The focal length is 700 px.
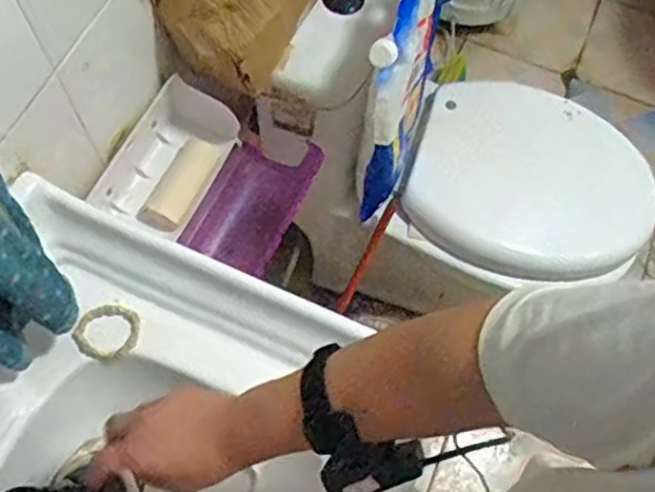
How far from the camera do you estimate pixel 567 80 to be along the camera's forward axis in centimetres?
177.4

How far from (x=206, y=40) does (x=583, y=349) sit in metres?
0.620

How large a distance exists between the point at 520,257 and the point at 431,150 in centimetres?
32.1

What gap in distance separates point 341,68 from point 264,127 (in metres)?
0.142

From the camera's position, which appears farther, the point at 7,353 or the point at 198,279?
the point at 198,279

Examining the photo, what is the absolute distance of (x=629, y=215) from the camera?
1249 millimetres

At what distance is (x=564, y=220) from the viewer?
4.322ft

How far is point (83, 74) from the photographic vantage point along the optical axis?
728 mm

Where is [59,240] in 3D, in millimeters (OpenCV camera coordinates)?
(-271, -6, 713)

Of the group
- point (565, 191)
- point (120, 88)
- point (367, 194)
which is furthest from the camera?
point (565, 191)

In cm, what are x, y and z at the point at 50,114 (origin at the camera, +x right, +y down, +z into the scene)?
(-27.9, -13.3, 70.5)

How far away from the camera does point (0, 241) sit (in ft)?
1.712

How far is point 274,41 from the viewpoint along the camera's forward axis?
86.6 centimetres

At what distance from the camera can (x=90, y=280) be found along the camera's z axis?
0.716m

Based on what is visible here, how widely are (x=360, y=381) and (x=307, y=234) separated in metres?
0.840

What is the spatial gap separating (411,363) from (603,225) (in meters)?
0.986

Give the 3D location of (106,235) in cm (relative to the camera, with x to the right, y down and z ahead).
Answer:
(-22.1, -1.1, 70.3)

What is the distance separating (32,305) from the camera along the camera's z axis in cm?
58.2

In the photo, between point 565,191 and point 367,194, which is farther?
point 565,191

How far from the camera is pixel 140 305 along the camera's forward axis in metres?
0.709

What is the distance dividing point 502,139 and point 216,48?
63.2 cm

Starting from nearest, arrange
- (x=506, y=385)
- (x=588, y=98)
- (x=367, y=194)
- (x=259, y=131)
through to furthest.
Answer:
(x=506, y=385)
(x=259, y=131)
(x=367, y=194)
(x=588, y=98)

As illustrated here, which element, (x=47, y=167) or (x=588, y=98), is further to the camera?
(x=588, y=98)
